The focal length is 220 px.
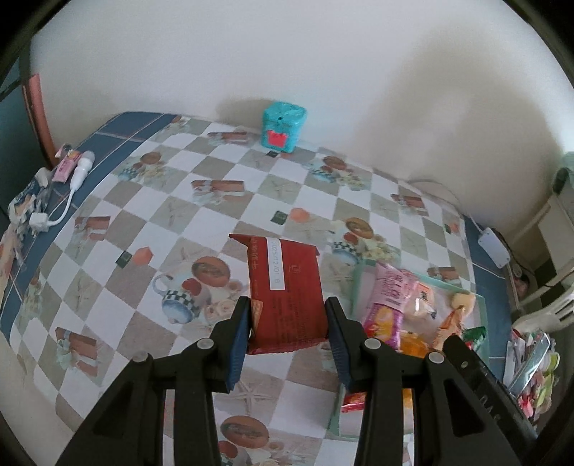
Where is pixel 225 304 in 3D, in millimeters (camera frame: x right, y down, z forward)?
(-71, 68, 247)

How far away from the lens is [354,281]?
287 mm

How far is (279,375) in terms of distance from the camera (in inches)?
8.41

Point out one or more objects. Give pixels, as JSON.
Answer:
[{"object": "tray", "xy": [481, 301]}]

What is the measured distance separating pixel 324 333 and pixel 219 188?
1.000 ft

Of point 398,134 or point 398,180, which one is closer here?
point 398,134

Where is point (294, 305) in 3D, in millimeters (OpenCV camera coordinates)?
(4, 30, 109)

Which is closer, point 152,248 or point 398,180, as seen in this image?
point 152,248

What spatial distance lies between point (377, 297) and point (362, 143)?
0.36 metres

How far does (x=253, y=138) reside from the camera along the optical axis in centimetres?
44.5

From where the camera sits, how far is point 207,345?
0.07 m

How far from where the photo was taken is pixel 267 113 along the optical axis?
0.36 metres

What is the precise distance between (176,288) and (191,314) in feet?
0.13

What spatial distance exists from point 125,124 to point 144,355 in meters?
0.67

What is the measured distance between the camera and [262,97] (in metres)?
0.41

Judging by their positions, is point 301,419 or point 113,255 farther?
point 113,255

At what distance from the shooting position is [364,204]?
385mm

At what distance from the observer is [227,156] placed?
0.40 meters
